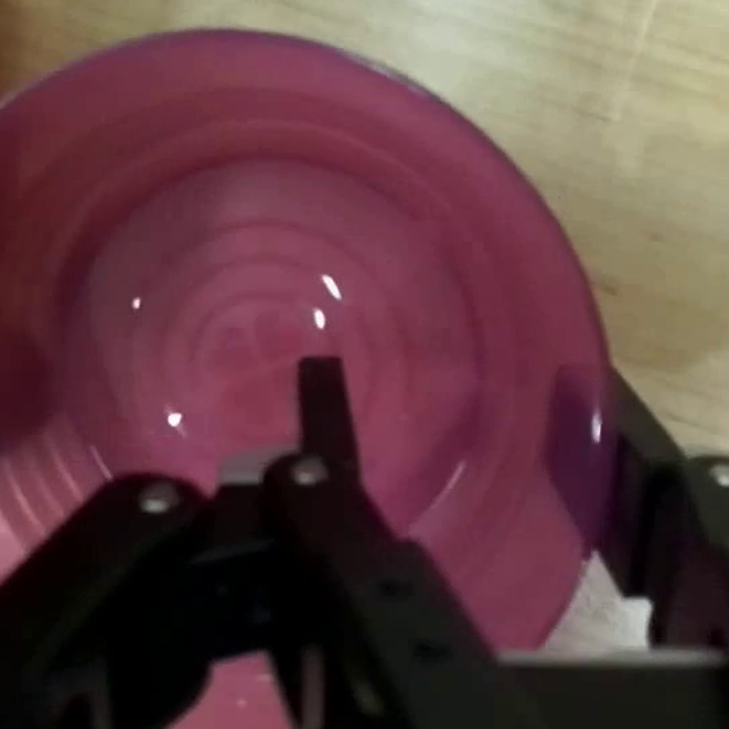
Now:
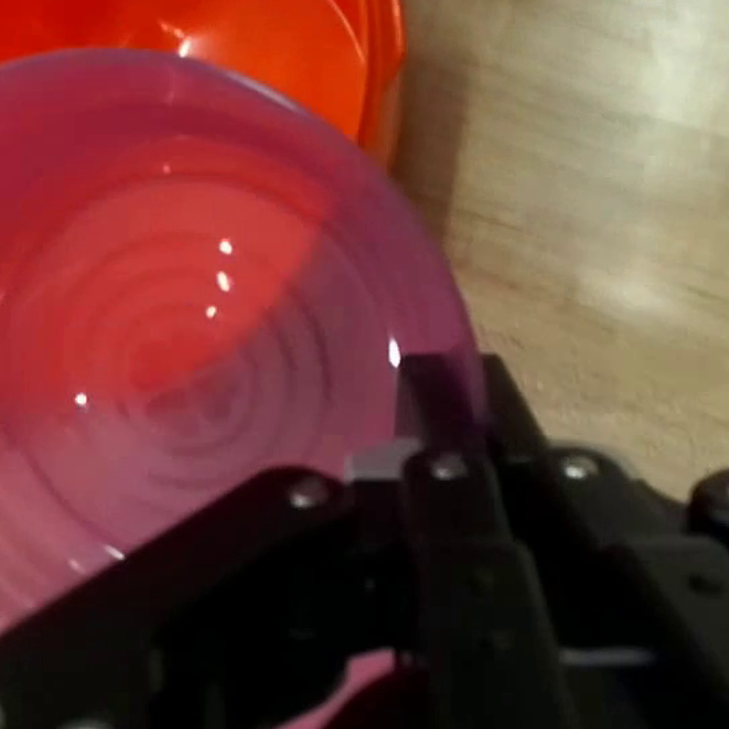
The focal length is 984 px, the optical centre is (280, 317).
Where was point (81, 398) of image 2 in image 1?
out of view
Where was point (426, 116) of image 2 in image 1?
out of view
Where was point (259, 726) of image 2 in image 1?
on the gripper
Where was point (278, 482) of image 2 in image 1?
on the gripper
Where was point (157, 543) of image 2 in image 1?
on the gripper
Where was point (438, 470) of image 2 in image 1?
on the gripper
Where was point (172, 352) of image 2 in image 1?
out of view
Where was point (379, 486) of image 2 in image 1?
on the gripper
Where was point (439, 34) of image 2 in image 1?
out of view
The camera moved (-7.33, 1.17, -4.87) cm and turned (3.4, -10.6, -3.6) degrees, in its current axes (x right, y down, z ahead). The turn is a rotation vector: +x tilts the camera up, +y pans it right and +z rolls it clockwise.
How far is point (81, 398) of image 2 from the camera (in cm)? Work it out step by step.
Same point in image 1: out of view, so can't triangulate
Depth by eye ≈ 19.2 cm
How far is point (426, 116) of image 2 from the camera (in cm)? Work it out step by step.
Same point in image 1: out of view, so can't triangulate
Depth by eye ≈ 27.1 cm
